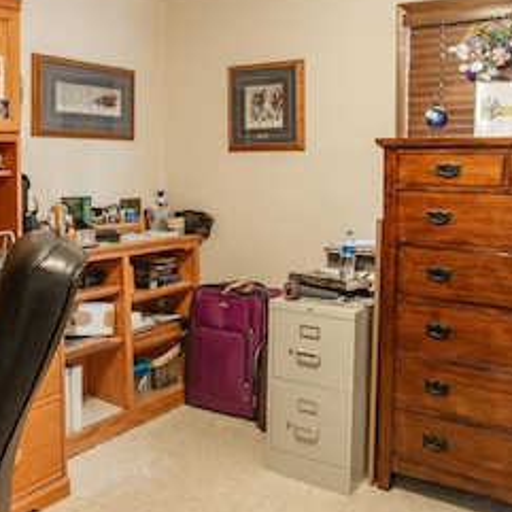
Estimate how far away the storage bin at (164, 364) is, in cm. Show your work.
Edge pixels: (179, 343), (152, 389)
Actual size ≈ 29.9 cm
Apparent size = sqrt((179 - 152)^2 + (389 - 343)^2) = 53 px
Focal length ≈ 660 px
Depth = focal length * actual size / apparent size = 660 * 29.9 / 53 = 372.3 cm
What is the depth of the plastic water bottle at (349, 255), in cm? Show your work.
Edge pixels: (347, 231), (348, 280)
Actual size ≈ 23.3 cm
Apparent size = sqrt((348 - 347)^2 + (280 - 231)^2) = 49 px
Depth = focal length * actual size / apparent size = 660 * 23.3 / 49 = 313.8 cm
